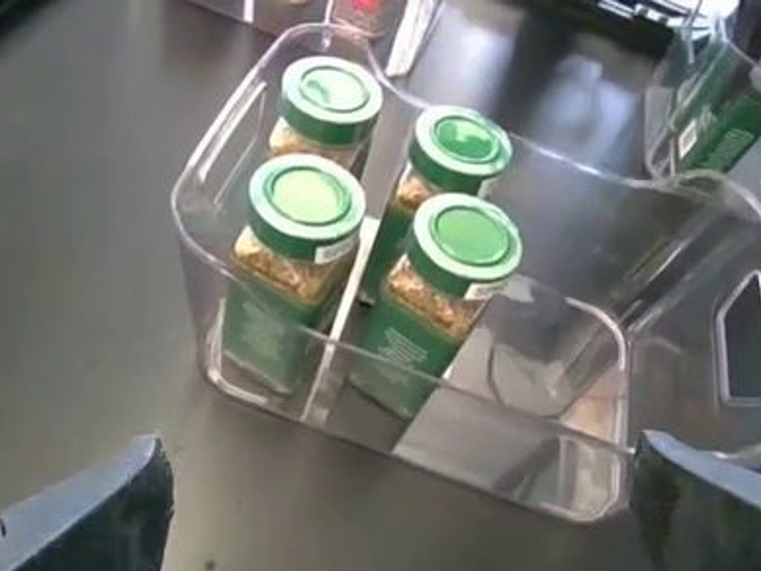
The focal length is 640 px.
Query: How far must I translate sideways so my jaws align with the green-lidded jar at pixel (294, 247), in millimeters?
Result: My estimate is 28 mm left.
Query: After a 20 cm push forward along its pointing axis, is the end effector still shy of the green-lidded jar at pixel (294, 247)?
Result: No
